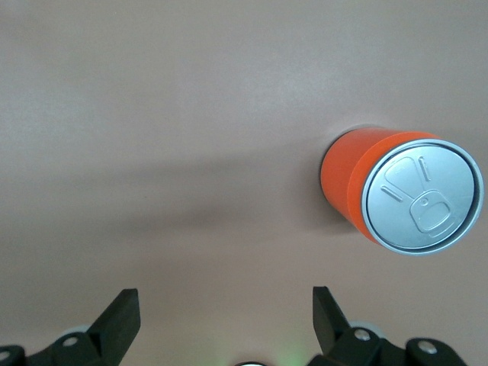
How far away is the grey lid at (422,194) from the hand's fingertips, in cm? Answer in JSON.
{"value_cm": 34.5}
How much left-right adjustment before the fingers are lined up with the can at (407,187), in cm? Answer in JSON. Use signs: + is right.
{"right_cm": 23.1}
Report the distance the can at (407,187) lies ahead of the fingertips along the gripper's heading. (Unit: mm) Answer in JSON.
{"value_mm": 234}
